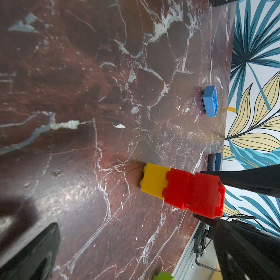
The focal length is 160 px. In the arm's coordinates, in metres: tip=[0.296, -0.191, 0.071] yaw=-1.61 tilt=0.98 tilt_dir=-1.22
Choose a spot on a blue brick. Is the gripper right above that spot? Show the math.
Blue brick: pixel (209, 100)
Going straight down, the gripper lands at: (82, 199)
Error right in the image ≈ 0.310 m
Error up in the image ≈ 0.092 m
Image right, in the arm's axes = (cos(yaw), sin(yaw)) = (cos(-1.61), sin(-1.61)) = (-0.039, -0.999)
Image up, in the arm's axes = (-sin(yaw), cos(yaw)) = (0.999, -0.039)
Move = error right × image right + error up × image up = 0.310 × (-0.039, -0.999) + 0.092 × (0.999, -0.039) = (0.080, -0.313) m
Target = tip + move = (0.296, -0.191) + (0.080, -0.313) = (0.376, -0.504) m
Distance to move = √(0.080² + (-0.313)²) = 0.323 m
Lined up (within 0.02 m)? 0.323 ≥ 0.02, so no
